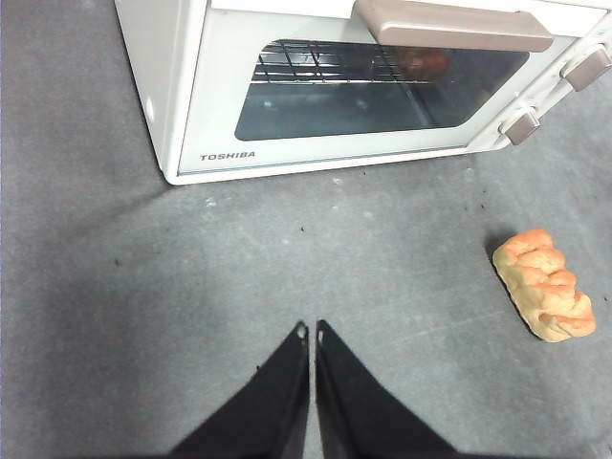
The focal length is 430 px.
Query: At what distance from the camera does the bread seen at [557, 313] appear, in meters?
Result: roughly 0.381 meters
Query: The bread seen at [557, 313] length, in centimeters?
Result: roughly 10.1 centimeters
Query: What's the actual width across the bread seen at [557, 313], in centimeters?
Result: roughly 5.6 centimeters
